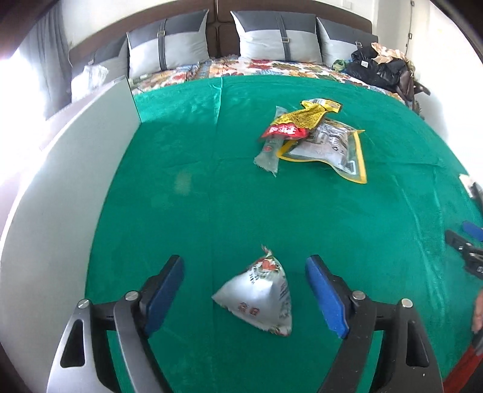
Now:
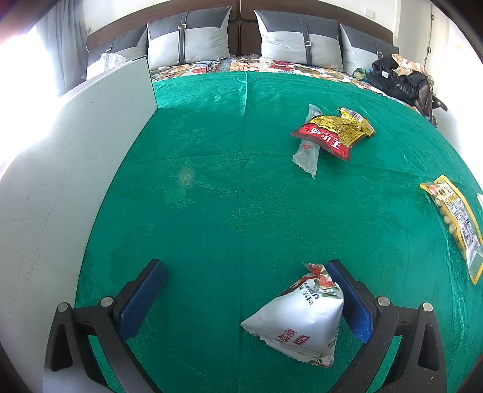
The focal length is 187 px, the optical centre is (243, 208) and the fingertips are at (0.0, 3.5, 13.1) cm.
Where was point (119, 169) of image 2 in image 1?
[112, 182]
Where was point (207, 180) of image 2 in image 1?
[185, 185]
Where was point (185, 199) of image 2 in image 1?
[168, 202]
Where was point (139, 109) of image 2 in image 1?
[124, 127]
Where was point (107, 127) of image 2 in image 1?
[98, 147]
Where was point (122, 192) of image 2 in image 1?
[117, 201]
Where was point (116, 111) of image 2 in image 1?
[105, 132]
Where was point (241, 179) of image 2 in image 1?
[212, 182]
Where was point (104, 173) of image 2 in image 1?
[100, 186]
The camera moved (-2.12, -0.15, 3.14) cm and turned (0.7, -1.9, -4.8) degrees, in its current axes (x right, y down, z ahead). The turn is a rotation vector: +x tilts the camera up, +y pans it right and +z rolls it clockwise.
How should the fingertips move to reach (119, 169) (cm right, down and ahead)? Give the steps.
Same point in image 1: (112, 182)
Lens distortion: too large to triangulate
Depth by eye ≈ 17.1 cm
Right of the camera ≈ -13.8 cm
Down from the camera ≈ -4.3 cm
From the fingertips = (right, down, depth) - fingertips = (-13.8, -4.3, 17.1) - (0.0, 3.5, 13.1) = (-13.8, -7.8, 4.0) cm
Would the fingertips close on that exact spot? no
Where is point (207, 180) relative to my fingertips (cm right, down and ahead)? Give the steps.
Same point in image 1: (185, 185)
Lens distortion: too large to triangulate
Depth by eye ≈ 15.6 cm
Right of the camera = (x - centre x) · depth / focal length = (207 - 243) · 15.6 / 187 = -3.0 cm
Down from the camera = (y - centre y) · depth / focal length = (180 - 208) · 15.6 / 187 = -2.3 cm
From the fingertips = (right, down, depth) - fingertips = (-3.0, -2.3, 15.6) - (0.0, 3.5, 13.1) = (-3.0, -5.8, 2.5) cm
Would the fingertips close on that exact spot? no
